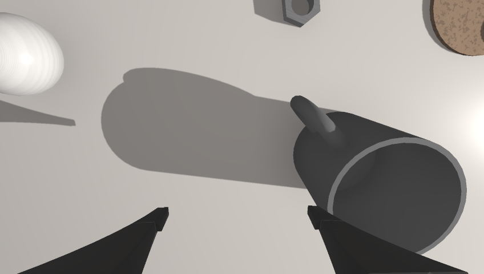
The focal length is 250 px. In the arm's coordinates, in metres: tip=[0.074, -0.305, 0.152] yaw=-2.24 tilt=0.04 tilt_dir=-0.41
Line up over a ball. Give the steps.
Ball: at (27, 56)
Spot straight below the gripper: (239, 152)
Offset right in the image ~ -0.138 m
Offset up in the image ~ 0.081 m
Image right, in the arm's axes = (cos(yaw), sin(yaw)) = (cos(-2.24), sin(-2.24)) = (-0.620, -0.784)
Image up, in the arm's axes = (-sin(yaw), cos(yaw)) = (0.784, -0.620)
Move = offset right * image right + offset up * image up = -0.138 * (-0.620, -0.784) + 0.081 * (0.784, -0.620) = (0.149, 0.058) m
Goal = tip + move = (0.074, -0.305) + (0.149, 0.058) = (0.223, -0.247) m
Distance to move = sqrt(0.149**2 + 0.058**2) = 0.160 m
Already lined up (within 0.02 m)? 0.160 >= 0.02, so no
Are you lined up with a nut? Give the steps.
Nut: at (297, 19)
Spot straight below the gripper: (239, 152)
Offset right in the image ~ 0.044 m
Offset up in the image ~ 0.110 m
Image right, in the arm's axes = (cos(yaw), sin(yaw)) = (cos(-2.24), sin(-2.24)) = (-0.620, -0.784)
Image up, in the arm's axes = (-sin(yaw), cos(yaw)) = (0.784, -0.620)
Move = offset right * image right + offset up * image up = 0.044 * (-0.620, -0.784) + 0.110 * (0.784, -0.620) = (0.059, -0.103) m
Goal = tip + move = (0.074, -0.305) + (0.059, -0.103) = (0.133, -0.408) m
Distance to move = sqrt(0.059**2 + (-0.103)**2) = 0.119 m
Lined up (within 0.02 m)? 0.119 >= 0.02, so no
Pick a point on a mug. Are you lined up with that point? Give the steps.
Mug: at (383, 181)
Spot straight below the gripper: (239, 152)
Offset right in the image ~ 0.120 m
Offset up in the image ~ -0.016 m
Image right, in the arm's axes = (cos(yaw), sin(yaw)) = (cos(-2.24), sin(-2.24)) = (-0.620, -0.784)
Image up, in the arm's axes = (-sin(yaw), cos(yaw)) = (0.784, -0.620)
Move = offset right * image right + offset up * image up = 0.120 * (-0.620, -0.784) + (-0.016) * (0.784, -0.620) = (-0.087, -0.084) m
Goal = tip + move = (0.074, -0.305) + (-0.087, -0.084) = (-0.013, -0.389) m
Distance to move = sqrt((-0.087)**2 + (-0.084)**2) = 0.121 m
Lined up (within 0.02 m)? 0.121 >= 0.02, so no
